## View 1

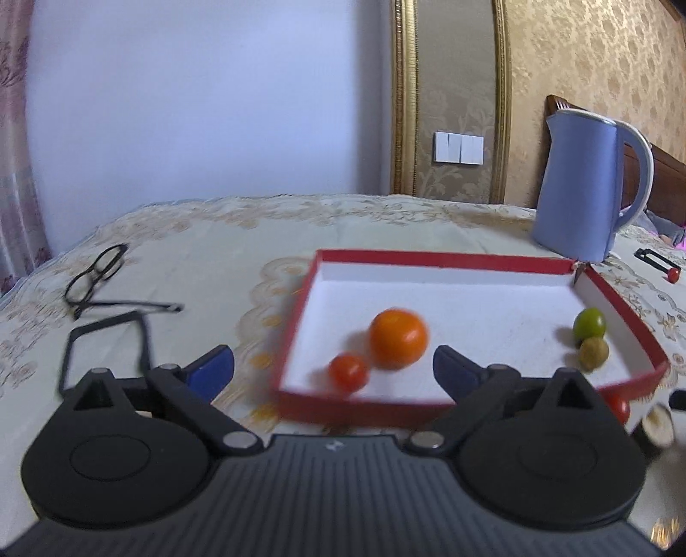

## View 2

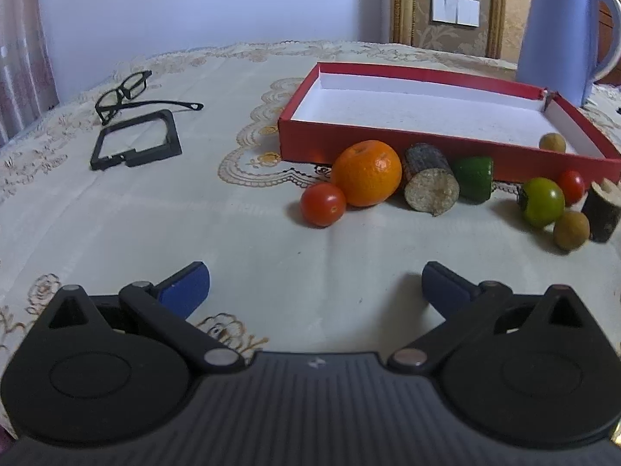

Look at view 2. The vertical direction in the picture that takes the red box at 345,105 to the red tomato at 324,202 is down.
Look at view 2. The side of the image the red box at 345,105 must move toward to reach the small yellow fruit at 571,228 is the right.
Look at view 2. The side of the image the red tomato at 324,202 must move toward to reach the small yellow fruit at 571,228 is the right.
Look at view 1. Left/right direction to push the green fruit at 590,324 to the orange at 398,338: left.
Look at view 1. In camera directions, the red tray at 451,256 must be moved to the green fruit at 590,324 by 10.3 cm to the right, 6.1 cm down and 10.6 cm back.
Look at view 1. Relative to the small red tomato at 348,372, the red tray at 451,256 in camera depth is farther.
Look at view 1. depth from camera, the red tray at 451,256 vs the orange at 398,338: farther
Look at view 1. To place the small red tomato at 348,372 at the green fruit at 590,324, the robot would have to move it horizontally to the right in the image.
